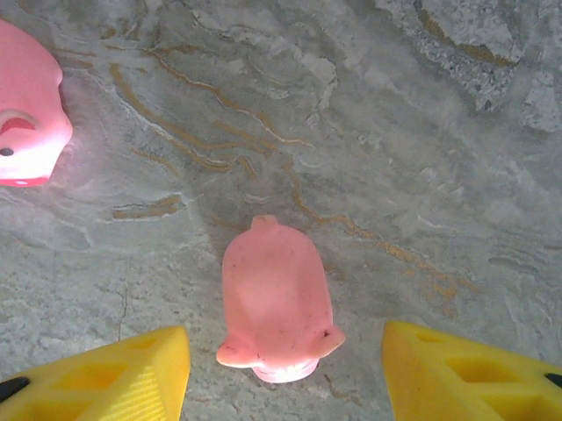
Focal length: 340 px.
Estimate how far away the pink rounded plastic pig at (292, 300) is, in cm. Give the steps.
Physical size ≈ 3.0 cm
Edges: (223, 296), (331, 303)
Size in the image = √((331 - 223)² + (303 - 296)²) = 108 px
Depth = focal length · physical size / size in the image = 340 · 3.0 / 108 = 9.4 cm
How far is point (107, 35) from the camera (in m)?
0.12
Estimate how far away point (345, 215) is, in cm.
11.4
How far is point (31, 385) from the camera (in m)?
0.06
